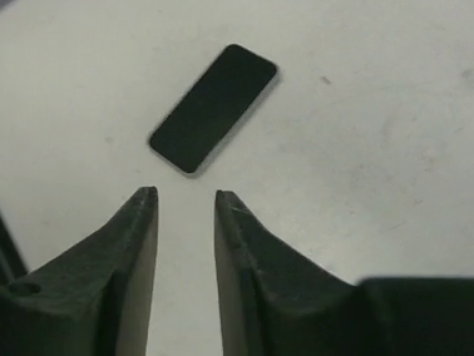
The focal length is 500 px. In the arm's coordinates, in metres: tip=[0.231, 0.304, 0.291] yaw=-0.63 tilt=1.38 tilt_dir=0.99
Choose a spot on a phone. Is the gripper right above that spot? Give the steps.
Phone: at (238, 77)
Where the gripper would land: (279, 333)
Offset right in the image ≈ -0.021 m
Offset up in the image ≈ 0.245 m
Image right, in the arm's axes = (cos(yaw), sin(yaw)) = (cos(-0.63), sin(-0.63)) = (0.808, -0.589)
Image up, in the arm's axes = (-sin(yaw), cos(yaw)) = (0.589, 0.808)
Move = offset right × image right + offset up × image up = -0.021 × (0.808, -0.589) + 0.245 × (0.589, 0.808) = (0.127, 0.210) m
Goal = tip + move = (0.231, 0.304) + (0.127, 0.210) = (0.358, 0.514) m
Distance to move = √(0.127² + 0.210²) = 0.245 m
Lined up (within 0.02 m)? 0.245 ≥ 0.02, so no
